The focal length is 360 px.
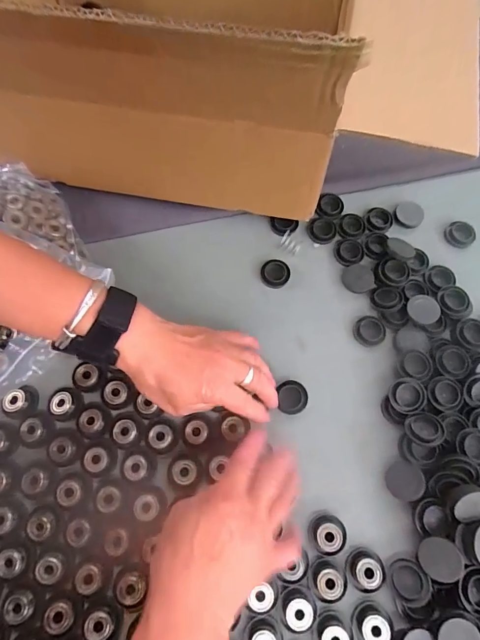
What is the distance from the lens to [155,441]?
1.093 feet

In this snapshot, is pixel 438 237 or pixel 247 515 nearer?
pixel 247 515

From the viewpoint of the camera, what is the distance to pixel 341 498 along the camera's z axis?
330mm

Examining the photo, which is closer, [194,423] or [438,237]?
[194,423]

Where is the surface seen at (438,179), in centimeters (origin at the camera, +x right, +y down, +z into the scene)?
(24.6, -17.4, 44.7)

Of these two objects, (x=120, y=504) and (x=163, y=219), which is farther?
(x=163, y=219)

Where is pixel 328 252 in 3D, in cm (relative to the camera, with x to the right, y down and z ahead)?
(10.1, -7.7, 41.1)

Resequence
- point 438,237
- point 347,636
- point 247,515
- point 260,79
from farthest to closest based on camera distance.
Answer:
point 438,237 > point 347,636 > point 247,515 > point 260,79

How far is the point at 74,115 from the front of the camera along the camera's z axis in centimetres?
32.2

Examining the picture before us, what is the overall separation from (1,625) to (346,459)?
0.326 meters

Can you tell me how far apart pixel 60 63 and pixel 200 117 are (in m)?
0.102

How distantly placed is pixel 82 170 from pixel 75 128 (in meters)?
0.076

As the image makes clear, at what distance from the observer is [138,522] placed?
31.7cm

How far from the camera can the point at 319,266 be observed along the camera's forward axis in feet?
1.336

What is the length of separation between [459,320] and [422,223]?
0.405ft

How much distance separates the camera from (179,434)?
1.140 feet

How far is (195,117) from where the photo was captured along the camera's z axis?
29.2 centimetres

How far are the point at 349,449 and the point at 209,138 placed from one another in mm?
317

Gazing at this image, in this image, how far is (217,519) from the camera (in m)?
0.241

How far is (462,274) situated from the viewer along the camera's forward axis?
15.95 inches

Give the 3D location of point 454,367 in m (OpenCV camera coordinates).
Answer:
(0.211, 0.047, 0.356)

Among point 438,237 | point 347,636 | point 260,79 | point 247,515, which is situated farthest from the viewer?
point 438,237

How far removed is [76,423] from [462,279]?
0.430 meters
